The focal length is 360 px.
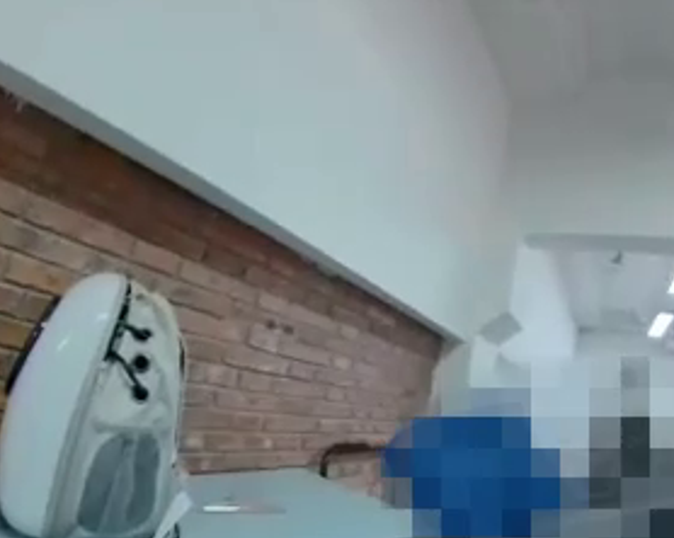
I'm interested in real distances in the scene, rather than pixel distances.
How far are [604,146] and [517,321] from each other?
4.015ft

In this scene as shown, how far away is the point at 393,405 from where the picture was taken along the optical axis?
1622 millimetres

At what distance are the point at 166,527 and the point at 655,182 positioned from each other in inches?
96.84

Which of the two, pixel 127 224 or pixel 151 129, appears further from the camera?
pixel 127 224

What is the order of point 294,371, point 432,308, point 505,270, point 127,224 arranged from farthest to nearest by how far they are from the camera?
point 505,270, point 432,308, point 294,371, point 127,224

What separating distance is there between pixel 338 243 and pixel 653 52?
7.489ft

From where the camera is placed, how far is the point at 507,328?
1954mm

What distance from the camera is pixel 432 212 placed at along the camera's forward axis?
1596 mm

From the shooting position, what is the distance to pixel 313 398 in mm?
1254

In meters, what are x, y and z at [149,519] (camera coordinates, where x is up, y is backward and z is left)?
(-0.364, -0.488, 0.319)

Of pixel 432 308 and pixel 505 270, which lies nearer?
pixel 432 308

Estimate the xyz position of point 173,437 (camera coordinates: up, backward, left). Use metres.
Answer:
(-0.248, -0.543, 0.270)

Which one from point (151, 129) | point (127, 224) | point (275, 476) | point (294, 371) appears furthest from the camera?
point (294, 371)

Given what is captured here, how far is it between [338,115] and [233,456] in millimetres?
1060

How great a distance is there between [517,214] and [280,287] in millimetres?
1595

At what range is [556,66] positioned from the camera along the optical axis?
1944 millimetres

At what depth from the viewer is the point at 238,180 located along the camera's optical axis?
909 mm

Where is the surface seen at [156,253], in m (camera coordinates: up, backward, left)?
(0.048, -0.895, 0.428)

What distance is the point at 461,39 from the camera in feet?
5.925

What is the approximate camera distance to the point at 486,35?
196.9cm

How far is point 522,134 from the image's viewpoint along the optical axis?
226.0 centimetres

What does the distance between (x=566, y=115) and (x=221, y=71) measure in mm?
2190

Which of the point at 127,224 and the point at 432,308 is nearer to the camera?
the point at 127,224
